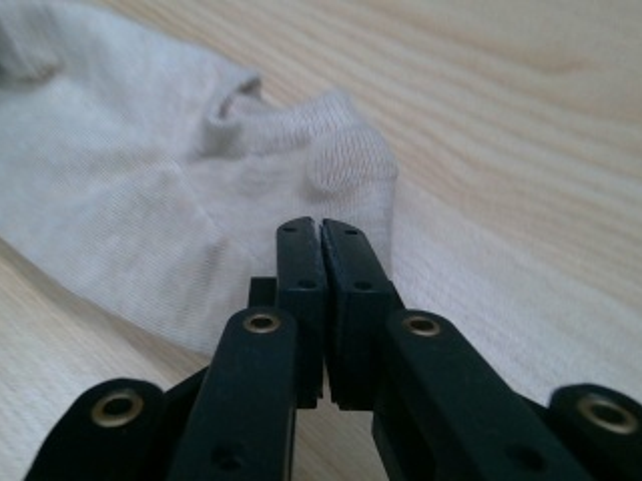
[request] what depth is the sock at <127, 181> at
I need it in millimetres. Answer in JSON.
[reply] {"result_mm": 118}
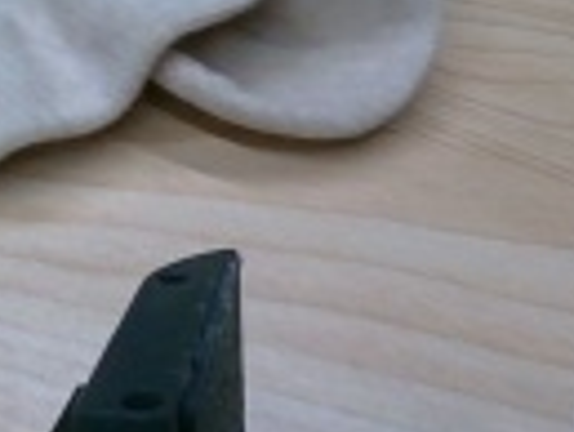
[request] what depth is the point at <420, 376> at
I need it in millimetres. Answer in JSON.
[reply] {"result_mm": 150}
